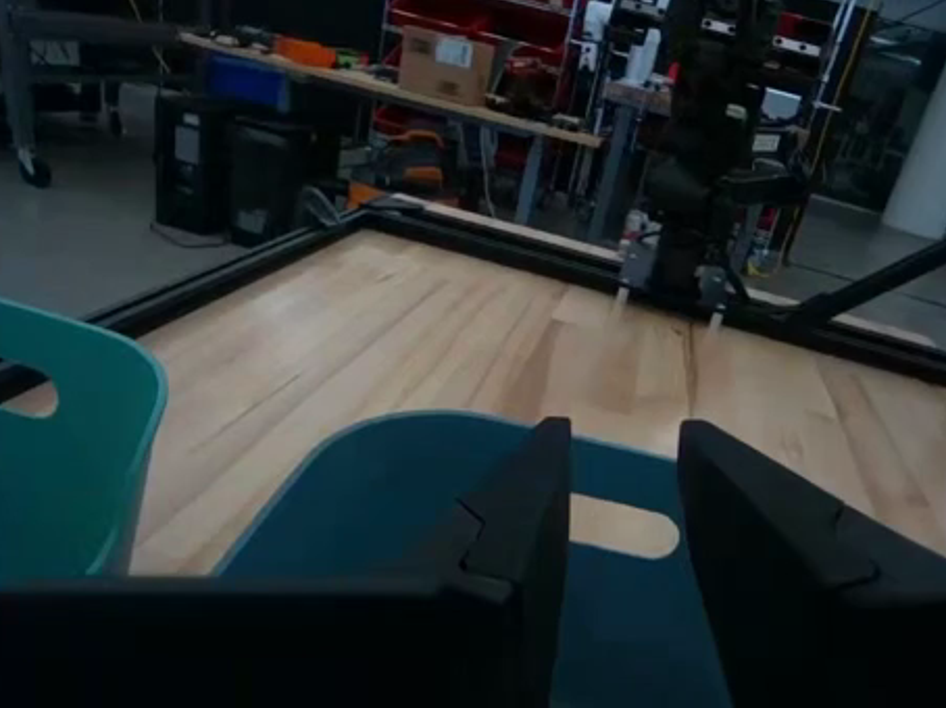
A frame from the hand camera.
Distance from the fingertips to the teal bin seen at (19, 482): 26.2 centimeters.
